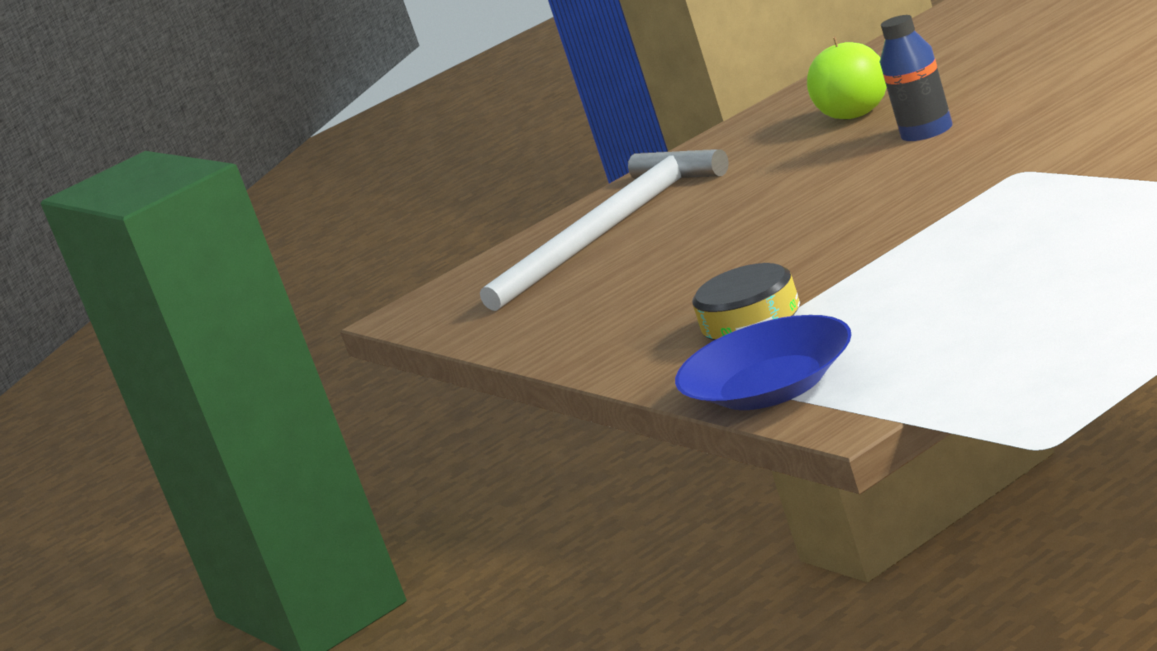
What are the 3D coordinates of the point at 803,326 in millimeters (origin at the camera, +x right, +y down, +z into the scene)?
(178, 1, 1876)

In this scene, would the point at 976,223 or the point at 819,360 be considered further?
the point at 976,223

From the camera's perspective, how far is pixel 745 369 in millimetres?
1872

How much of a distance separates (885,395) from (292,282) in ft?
12.461

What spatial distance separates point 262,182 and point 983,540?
342.7 centimetres

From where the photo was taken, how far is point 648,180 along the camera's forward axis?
2.338 metres

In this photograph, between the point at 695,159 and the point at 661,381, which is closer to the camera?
the point at 661,381

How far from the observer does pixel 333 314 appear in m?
5.141

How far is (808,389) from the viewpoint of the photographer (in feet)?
5.925

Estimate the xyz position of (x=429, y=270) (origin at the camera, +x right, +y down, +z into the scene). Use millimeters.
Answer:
(-328, -121, 5209)

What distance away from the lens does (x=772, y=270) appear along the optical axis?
1964mm

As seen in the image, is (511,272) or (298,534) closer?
(511,272)

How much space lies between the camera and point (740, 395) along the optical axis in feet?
6.000

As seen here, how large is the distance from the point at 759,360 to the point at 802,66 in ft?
4.295

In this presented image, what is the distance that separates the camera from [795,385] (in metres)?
1.775

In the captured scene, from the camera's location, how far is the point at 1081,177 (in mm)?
2035

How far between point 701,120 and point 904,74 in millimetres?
881
